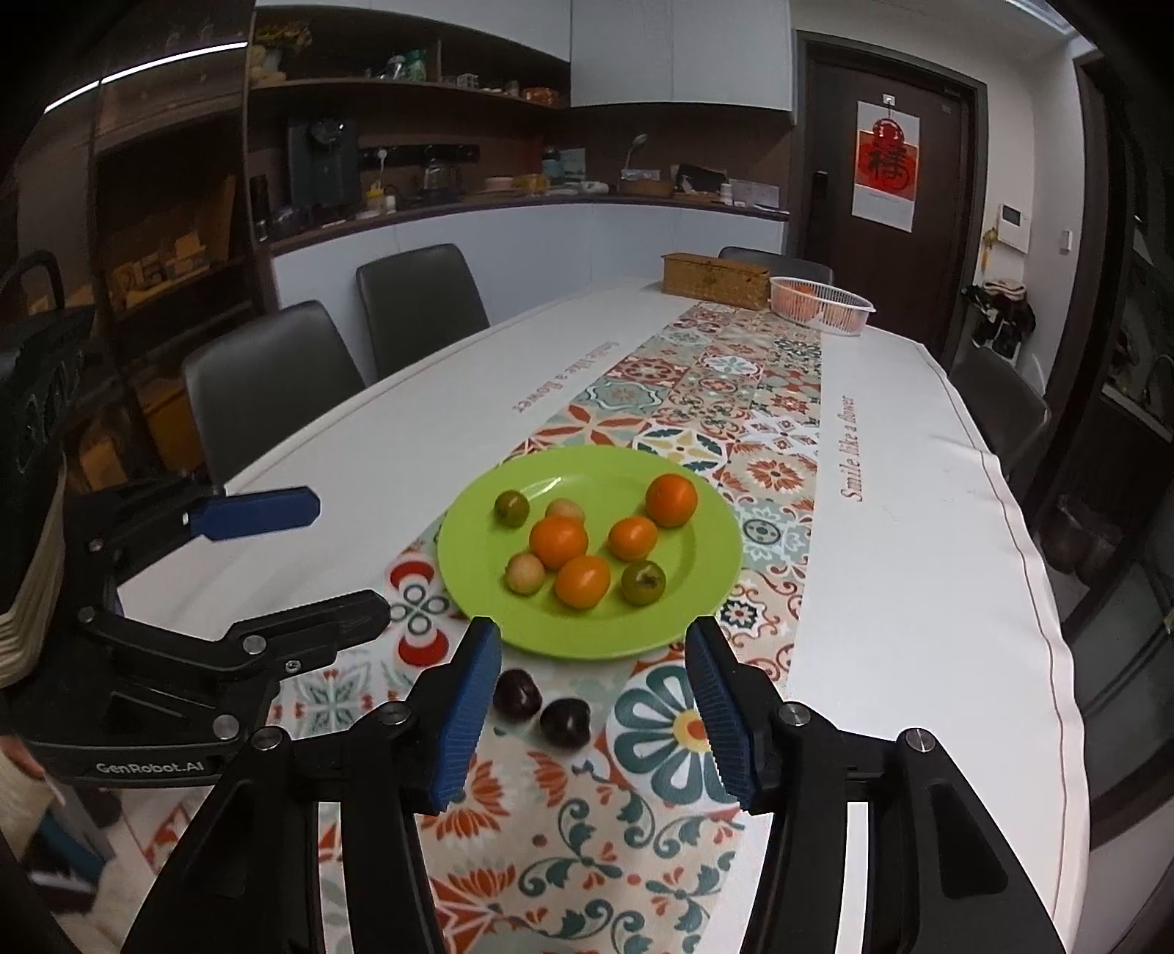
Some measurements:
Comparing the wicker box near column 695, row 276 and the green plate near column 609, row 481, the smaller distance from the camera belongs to the green plate.
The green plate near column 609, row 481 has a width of 214mm.
